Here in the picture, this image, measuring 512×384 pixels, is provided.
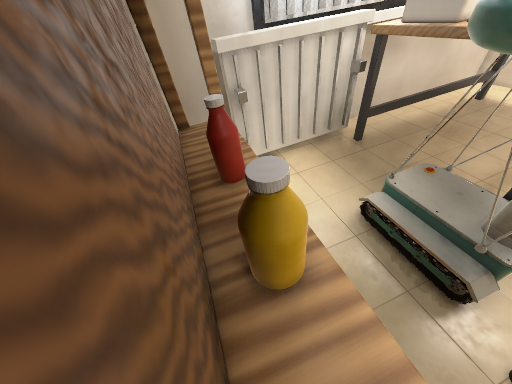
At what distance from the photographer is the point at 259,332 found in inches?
11.85

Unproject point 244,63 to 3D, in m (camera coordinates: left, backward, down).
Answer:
(0.067, -1.176, -0.748)

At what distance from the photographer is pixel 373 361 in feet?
0.861

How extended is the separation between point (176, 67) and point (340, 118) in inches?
50.15

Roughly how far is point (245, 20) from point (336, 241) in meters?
1.390

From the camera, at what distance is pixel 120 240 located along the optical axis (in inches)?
5.62

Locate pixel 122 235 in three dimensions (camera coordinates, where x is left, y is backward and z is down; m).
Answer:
(0.098, -0.148, 0.032)

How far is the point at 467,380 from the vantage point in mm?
626

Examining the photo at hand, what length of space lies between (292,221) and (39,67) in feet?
0.790

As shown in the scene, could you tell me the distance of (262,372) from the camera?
26.8 centimetres

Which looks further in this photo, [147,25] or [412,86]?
[412,86]

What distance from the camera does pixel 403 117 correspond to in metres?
1.870

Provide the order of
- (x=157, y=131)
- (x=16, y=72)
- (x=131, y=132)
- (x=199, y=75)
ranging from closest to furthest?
(x=16, y=72) < (x=131, y=132) < (x=157, y=131) < (x=199, y=75)

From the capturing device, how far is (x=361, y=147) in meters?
1.603

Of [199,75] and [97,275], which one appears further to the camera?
[199,75]

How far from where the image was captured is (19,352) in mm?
64

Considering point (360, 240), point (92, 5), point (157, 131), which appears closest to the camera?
point (92, 5)

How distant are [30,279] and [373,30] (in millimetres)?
1708

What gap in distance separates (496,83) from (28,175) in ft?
11.472

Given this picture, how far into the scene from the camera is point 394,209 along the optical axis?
0.941 metres

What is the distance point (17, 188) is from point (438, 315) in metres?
1.127

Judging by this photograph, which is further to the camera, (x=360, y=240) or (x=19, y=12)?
(x=360, y=240)

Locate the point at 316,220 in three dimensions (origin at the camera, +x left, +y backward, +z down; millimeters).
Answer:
(-341, -1140, 161)
